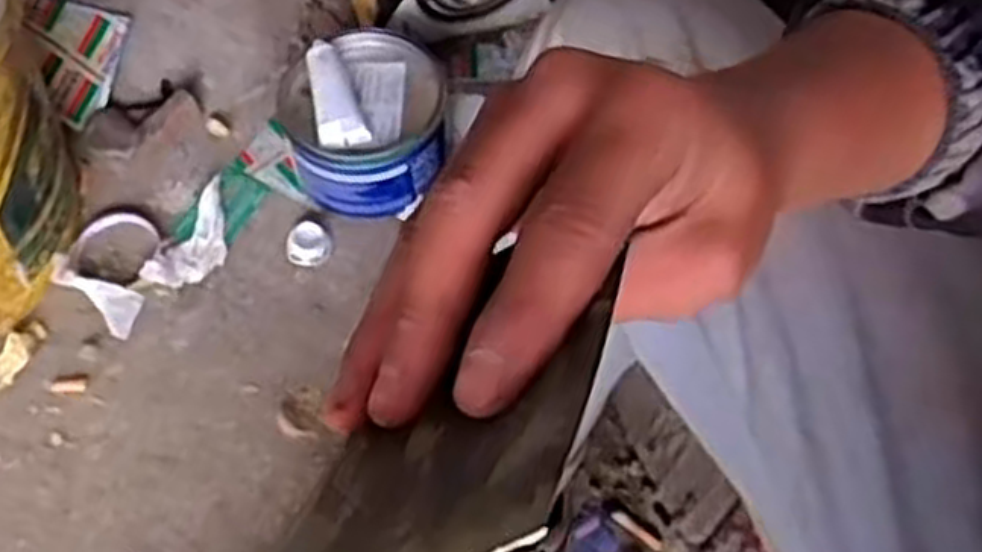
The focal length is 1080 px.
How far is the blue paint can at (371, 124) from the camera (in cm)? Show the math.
Endpoints: (361, 29), (361, 220)
Real span ≈ 17.6 cm
Apparent span = 220 - 29 = 191 px
Distance from the camera = focal length × real span / apparent span = 1080 × 17.6 / 191 = 99.5 cm
